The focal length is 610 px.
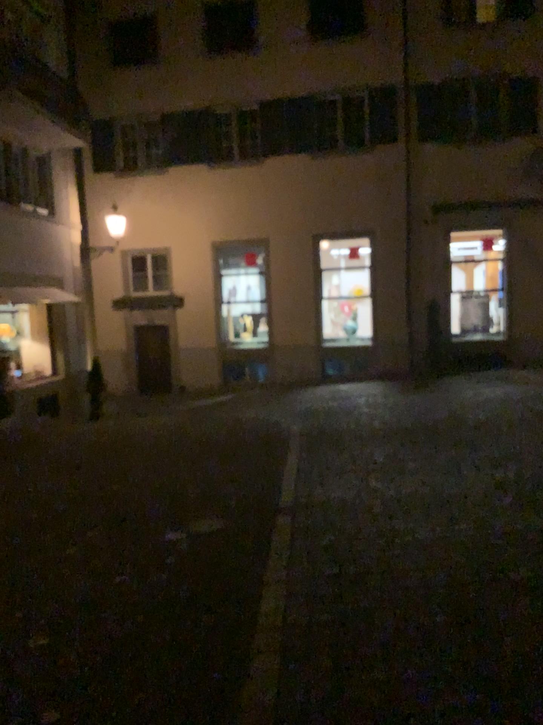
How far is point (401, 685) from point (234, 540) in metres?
2.26

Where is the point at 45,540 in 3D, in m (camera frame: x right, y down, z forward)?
(-1.74, 1.44, 4.73)

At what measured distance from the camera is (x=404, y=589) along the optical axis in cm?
368

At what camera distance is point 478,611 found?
3.32 m

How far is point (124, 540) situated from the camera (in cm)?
477

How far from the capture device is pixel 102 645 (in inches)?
124

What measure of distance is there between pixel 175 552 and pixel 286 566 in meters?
0.89

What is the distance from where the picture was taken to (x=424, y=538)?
4.48 meters

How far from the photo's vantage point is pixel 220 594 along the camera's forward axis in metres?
3.73

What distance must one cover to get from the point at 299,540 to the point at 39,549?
1.94m

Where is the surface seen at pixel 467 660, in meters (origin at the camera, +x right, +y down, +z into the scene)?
(0.91, 1.42, 2.85)

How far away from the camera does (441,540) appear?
4.39 metres

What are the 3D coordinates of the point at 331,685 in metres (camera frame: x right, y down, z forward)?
(0.27, 1.46, 2.70)

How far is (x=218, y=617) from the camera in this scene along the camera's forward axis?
344cm

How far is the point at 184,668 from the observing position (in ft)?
9.51
